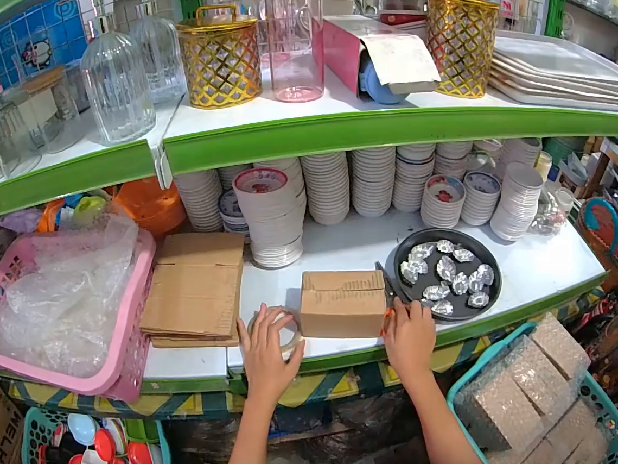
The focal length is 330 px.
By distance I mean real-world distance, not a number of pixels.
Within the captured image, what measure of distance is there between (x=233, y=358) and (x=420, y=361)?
0.982 ft

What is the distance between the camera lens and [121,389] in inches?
16.64

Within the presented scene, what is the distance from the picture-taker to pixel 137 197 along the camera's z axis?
27.42 inches

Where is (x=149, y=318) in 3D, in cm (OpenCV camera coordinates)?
(-26.1, 14.4, 48.8)

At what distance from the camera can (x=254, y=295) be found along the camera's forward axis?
610 mm

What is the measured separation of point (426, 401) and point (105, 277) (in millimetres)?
549

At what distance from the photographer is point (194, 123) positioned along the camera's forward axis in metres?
0.349

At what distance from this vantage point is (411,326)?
0.490 meters

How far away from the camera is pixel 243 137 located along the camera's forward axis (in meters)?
0.350

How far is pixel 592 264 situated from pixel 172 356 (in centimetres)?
92.7

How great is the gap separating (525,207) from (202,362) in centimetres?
69.7

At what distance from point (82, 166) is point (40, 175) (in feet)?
0.270

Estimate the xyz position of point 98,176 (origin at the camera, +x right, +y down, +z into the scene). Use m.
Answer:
(-0.264, -0.067, 0.352)

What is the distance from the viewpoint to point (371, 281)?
0.518 m

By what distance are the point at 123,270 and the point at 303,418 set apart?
58.9 cm

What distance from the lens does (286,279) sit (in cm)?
63.0

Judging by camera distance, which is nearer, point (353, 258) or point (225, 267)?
point (225, 267)

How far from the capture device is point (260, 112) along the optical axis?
0.359 metres

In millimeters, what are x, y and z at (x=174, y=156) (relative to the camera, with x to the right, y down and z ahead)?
(-152, -83, 346)
